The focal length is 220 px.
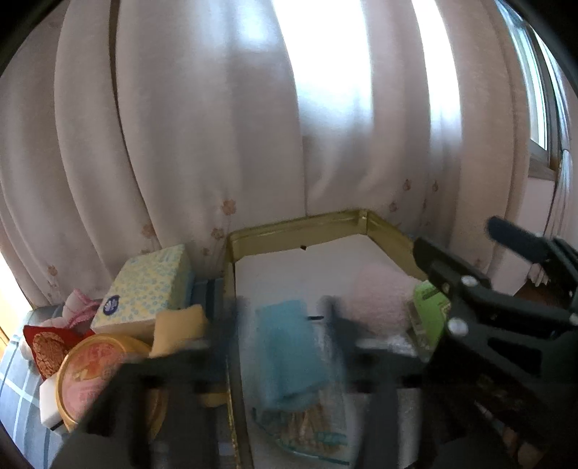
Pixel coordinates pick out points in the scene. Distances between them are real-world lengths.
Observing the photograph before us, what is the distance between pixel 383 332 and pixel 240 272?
17.7cm

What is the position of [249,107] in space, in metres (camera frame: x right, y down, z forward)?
(-0.035, -0.141, 0.188)

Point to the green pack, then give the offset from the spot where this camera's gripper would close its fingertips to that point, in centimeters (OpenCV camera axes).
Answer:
[430, 318], offset (10.6, 1.6, -0.2)

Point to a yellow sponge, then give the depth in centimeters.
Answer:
(179,328), 13.0 centimeters

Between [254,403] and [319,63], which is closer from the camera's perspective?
[254,403]

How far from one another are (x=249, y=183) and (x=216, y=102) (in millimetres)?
99

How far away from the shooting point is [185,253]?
0.257 metres

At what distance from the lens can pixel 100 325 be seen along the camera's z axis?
14.4 centimetres

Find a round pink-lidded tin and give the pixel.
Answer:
(94, 375)

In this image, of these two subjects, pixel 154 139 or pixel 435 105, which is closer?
pixel 154 139

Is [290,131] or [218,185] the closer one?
[290,131]

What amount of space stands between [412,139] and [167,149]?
290 mm

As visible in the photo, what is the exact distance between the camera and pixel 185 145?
0.652ft

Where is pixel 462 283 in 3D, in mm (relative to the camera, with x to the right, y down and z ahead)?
(72, 14, 67)

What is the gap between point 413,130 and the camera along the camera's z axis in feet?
0.706

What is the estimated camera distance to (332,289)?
0.231 metres

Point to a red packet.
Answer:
(47, 346)

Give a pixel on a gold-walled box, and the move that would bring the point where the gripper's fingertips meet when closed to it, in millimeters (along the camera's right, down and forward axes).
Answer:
[300, 226], offset (22, -63, 160)

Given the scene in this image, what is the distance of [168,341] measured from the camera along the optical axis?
4.69 inches

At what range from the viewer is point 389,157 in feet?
0.782

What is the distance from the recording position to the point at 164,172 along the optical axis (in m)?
0.208

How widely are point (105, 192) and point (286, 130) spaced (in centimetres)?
22.0

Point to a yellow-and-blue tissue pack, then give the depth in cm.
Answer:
(145, 289), 18.4 cm
